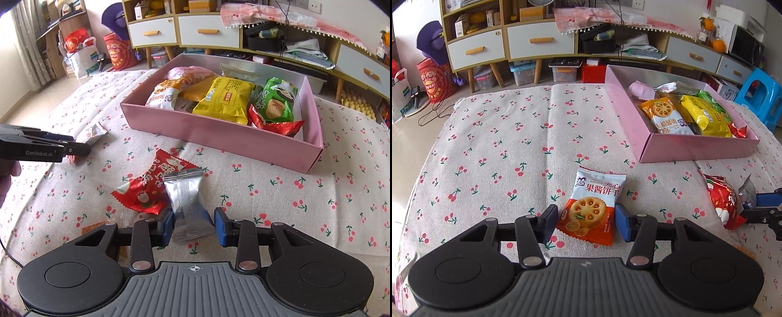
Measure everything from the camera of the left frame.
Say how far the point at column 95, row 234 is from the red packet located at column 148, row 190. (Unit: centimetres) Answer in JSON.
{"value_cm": 8.9}

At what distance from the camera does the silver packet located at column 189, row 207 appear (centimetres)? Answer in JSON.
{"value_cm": 12.7}

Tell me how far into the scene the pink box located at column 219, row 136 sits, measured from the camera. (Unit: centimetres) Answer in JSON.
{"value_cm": 19.9}

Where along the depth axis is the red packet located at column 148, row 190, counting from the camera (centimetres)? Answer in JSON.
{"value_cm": 16.4}

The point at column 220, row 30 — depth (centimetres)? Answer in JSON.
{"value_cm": 78.2}

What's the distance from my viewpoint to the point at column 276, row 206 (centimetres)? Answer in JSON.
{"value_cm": 16.8}

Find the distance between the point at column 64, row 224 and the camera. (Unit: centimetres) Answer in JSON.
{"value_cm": 16.6}

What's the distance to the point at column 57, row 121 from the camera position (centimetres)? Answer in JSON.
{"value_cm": 30.7}

